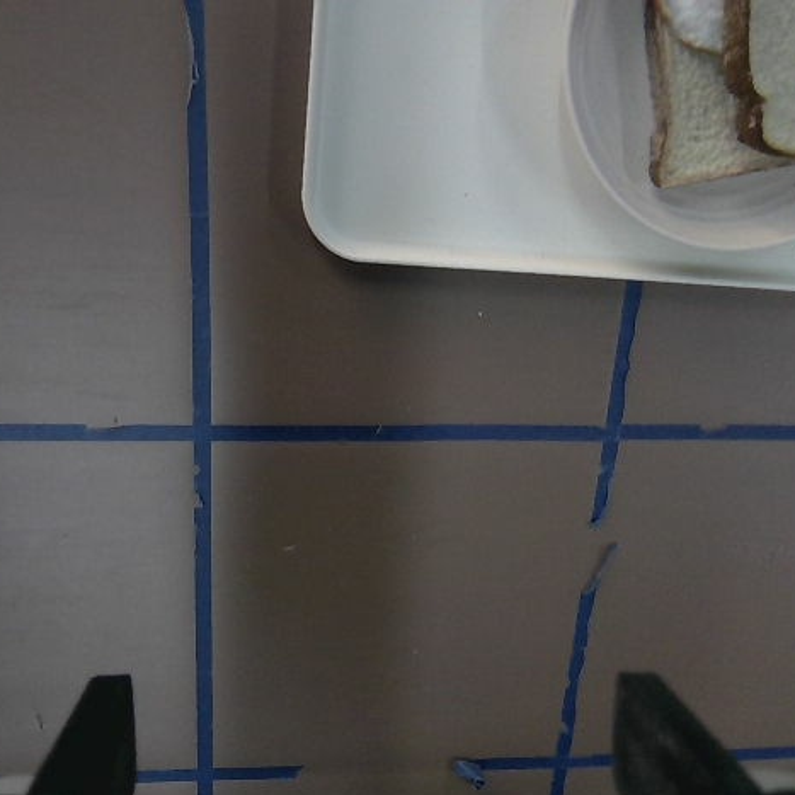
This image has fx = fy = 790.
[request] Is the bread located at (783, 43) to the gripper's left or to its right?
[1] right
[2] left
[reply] 1
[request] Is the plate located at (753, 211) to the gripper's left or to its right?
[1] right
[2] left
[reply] 1
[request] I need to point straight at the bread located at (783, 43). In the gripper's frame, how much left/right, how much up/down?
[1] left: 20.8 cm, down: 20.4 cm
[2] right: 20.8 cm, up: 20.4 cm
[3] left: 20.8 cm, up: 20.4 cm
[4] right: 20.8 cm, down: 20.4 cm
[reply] 2
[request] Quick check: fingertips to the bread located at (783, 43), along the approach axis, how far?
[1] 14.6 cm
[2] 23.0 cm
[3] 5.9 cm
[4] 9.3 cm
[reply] 2
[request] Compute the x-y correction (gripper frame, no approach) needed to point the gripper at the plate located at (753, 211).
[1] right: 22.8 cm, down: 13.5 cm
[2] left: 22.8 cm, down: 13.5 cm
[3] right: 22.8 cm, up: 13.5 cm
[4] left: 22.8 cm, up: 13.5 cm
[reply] 3
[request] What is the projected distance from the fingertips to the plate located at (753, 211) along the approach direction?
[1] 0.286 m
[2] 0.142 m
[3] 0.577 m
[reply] 1
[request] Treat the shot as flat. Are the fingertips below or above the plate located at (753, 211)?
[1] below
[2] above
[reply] 1
